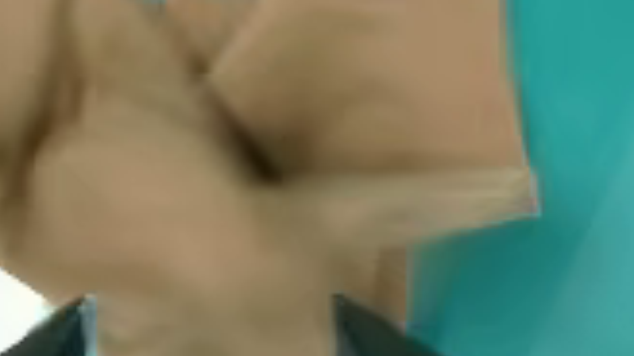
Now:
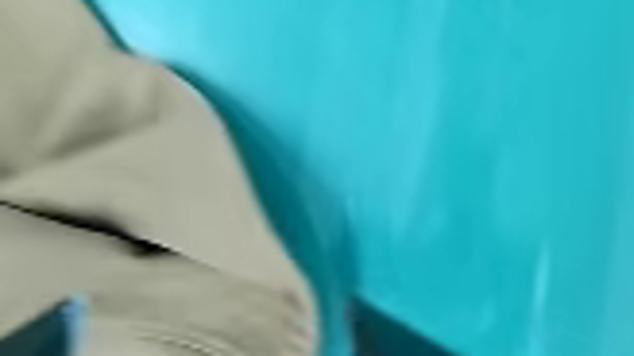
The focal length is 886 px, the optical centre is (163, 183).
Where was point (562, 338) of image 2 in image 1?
out of view
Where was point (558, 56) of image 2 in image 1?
out of view
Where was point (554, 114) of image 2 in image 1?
out of view
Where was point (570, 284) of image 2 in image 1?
out of view
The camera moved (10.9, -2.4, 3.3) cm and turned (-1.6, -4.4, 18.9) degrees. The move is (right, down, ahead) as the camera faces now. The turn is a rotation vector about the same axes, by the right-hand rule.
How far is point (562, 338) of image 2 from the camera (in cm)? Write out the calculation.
Same point in image 1: out of view, so can't triangulate
Estimated depth: about 30.4 cm
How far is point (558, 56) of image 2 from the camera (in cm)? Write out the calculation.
Same point in image 1: out of view, so can't triangulate
Estimated depth: about 30.5 cm
